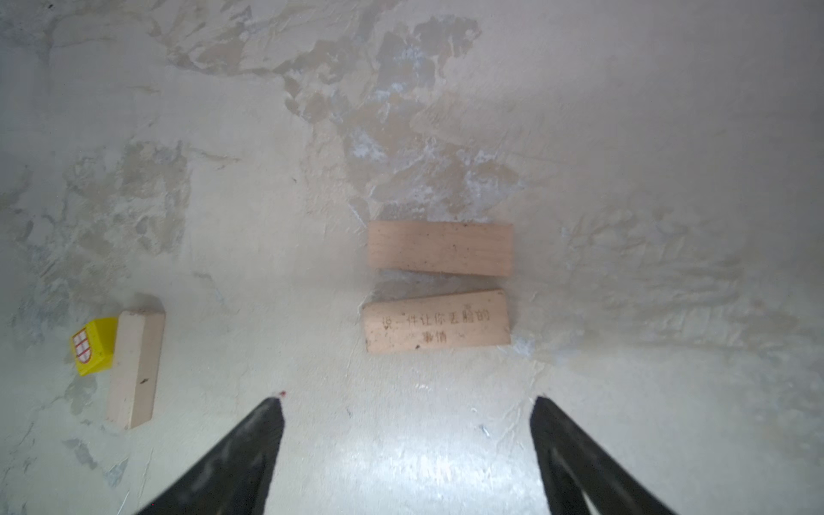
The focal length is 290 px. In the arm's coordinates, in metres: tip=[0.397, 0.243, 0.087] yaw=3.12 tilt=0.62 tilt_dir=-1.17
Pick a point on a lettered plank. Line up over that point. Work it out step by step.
Lettered plank: at (437, 322)
Where the gripper would land: (438, 361)
Offset right in the image ≈ 0.003 m
Offset up in the image ≈ 0.022 m
Image right, in the arm's axes = (cos(yaw), sin(yaw)) = (cos(3.12), sin(3.12)) = (-1.000, 0.022)
Image up, in the arm's axes = (-sin(yaw), cos(yaw)) = (-0.022, -1.000)
Move = offset right · image right + offset up · image up = 0.003 · (-1.000, 0.022) + 0.022 · (-0.022, -1.000) = (-0.003, -0.022) m
Goal = tip + move = (0.397, 0.243) + (-0.003, -0.022) = (0.394, 0.221) m
Length of the move = √((-0.003)² + (-0.022)²) = 0.022 m
Lined up before moving (within 0.02 m)? 0.022 ≥ 0.02, so no
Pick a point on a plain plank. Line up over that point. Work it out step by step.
Plain plank: at (440, 248)
Where the gripper would land: (438, 361)
Offset right in the image ≈ 0.005 m
Offset up in the image ≈ 0.057 m
Image right, in the arm's axes = (cos(yaw), sin(yaw)) = (cos(3.12), sin(3.12)) = (-1.000, 0.022)
Image up, in the arm's axes = (-sin(yaw), cos(yaw)) = (-0.022, -1.000)
Move = offset right · image right + offset up · image up = 0.005 · (-1.000, 0.022) + 0.057 · (-0.022, -1.000) = (-0.006, -0.057) m
Goal = tip + move = (0.397, 0.243) + (-0.006, -0.057) = (0.391, 0.186) m
Length of the move = √((-0.006)² + (-0.057)²) = 0.057 m
Lined up before moving (within 0.02 m)? 0.057 ≥ 0.02, so no
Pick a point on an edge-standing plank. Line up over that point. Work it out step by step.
Edge-standing plank: at (135, 369)
Where the gripper would land: (438, 361)
Offset right in the image ≈ -0.210 m
Offset up in the image ≈ -0.016 m
Image right, in the arm's axes = (cos(yaw), sin(yaw)) = (cos(3.12), sin(3.12)) = (-1.000, 0.022)
Image up, in the arm's axes = (-sin(yaw), cos(yaw)) = (-0.022, -1.000)
Move = offset right · image right + offset up · image up = -0.210 · (-1.000, 0.022) + (-0.016) · (-0.022, -1.000) = (0.210, 0.011) m
Goal = tip + move = (0.397, 0.243) + (0.210, 0.011) = (0.607, 0.254) m
Length of the move = √(0.210² + 0.011²) = 0.210 m
Lined up before moving (within 0.02 m)? 0.210 ≥ 0.02, so no
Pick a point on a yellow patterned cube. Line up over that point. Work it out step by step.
Yellow patterned cube: at (91, 346)
Where the gripper would land: (438, 361)
Offset right in the image ≈ -0.245 m
Offset up in the image ≈ -0.001 m
Image right, in the arm's axes = (cos(yaw), sin(yaw)) = (cos(3.12), sin(3.12)) = (-1.000, 0.022)
Image up, in the arm's axes = (-sin(yaw), cos(yaw)) = (-0.022, -1.000)
Move = offset right · image right + offset up · image up = -0.245 · (-1.000, 0.022) + (-0.001) · (-0.022, -1.000) = (0.245, -0.004) m
Goal = tip + move = (0.397, 0.243) + (0.245, -0.004) = (0.642, 0.239) m
Length of the move = √(0.245² + (-0.004)²) = 0.245 m
Lined up before moving (within 0.02 m)? 0.245 ≥ 0.02, so no
